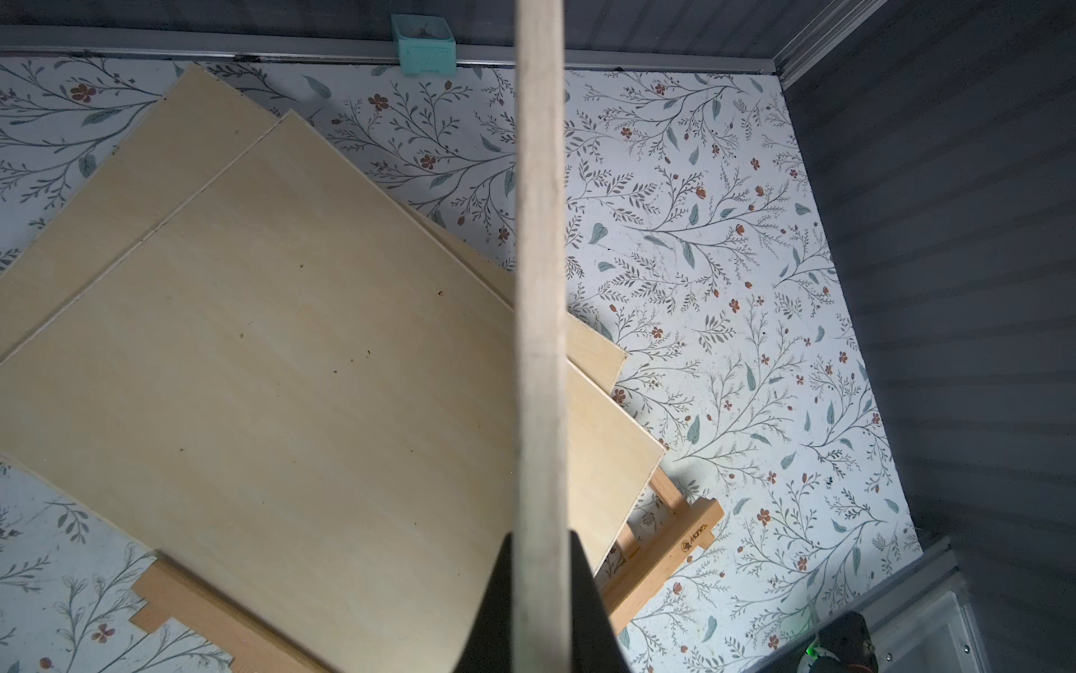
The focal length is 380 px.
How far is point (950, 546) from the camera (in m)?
0.550
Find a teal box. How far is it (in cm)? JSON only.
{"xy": [423, 38], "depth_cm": 38.9}
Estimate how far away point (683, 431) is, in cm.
44.9
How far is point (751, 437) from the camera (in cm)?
47.7
